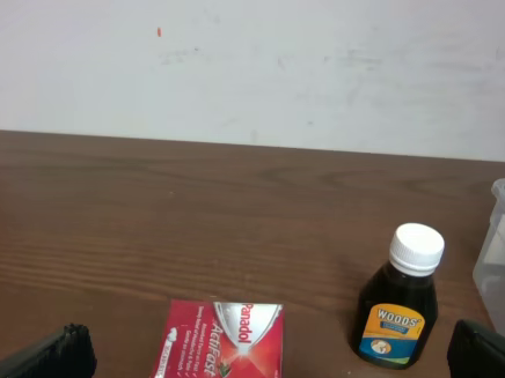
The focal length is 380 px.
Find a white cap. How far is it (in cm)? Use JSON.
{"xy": [417, 244], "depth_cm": 22.9}
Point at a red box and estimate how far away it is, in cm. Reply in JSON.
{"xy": [217, 375], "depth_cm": 23.8}
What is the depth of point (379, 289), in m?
0.25
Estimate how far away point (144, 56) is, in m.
0.56
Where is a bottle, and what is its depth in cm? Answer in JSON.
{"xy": [396, 304], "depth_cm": 24.6}
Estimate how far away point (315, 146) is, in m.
0.62
